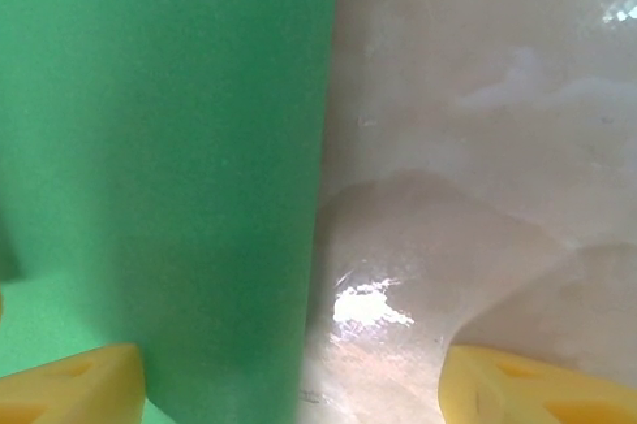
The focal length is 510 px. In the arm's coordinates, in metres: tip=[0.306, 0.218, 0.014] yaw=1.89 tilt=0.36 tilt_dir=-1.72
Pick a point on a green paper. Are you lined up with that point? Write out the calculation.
Green paper: pixel (132, 7)
Spot straight below the gripper: (296, 367)
Offset right in the image ≈ -0.021 m
Offset up in the image ≈ 0.063 m
Image right, in the arm's axes = (cos(yaw), sin(yaw)) = (cos(1.89), sin(1.89)) = (-0.314, 0.949)
Image up, in the arm's axes = (-sin(yaw), cos(yaw)) = (-0.949, -0.314)
Move = offset right * image right + offset up * image up = -0.021 * (-0.314, 0.949) + 0.063 * (-0.949, -0.314) = (-0.053, -0.040) m
New position = tip + move = (0.306, 0.218) + (-0.053, -0.040) = (0.253, 0.178) m
Length of the move = sqrt((-0.053)^2 + (-0.040)^2) = 0.066 m
Lined up (within 0.02 m)? 0.066 >= 0.02, so no
